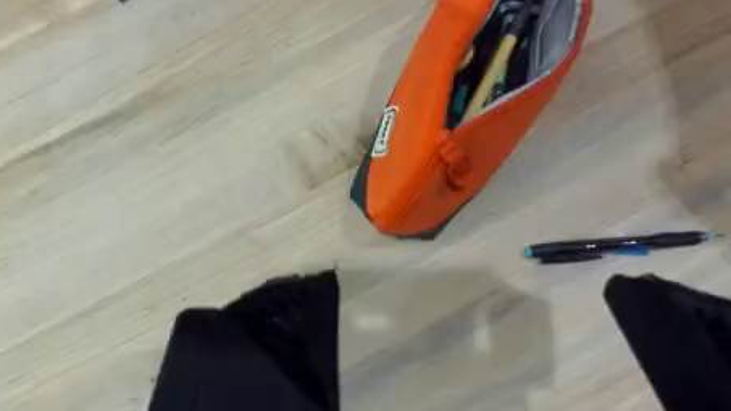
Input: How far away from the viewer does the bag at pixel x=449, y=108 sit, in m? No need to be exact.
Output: About 0.42 m.
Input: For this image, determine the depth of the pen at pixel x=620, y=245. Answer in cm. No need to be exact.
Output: Roughly 46 cm.
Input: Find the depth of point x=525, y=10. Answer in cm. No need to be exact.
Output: It's roughly 45 cm from the lens.
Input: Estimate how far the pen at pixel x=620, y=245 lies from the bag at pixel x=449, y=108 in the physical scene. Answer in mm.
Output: It comes to 172 mm.
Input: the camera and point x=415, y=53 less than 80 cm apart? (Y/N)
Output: Y
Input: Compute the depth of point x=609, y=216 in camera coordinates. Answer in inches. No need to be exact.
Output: Roughly 18 in.
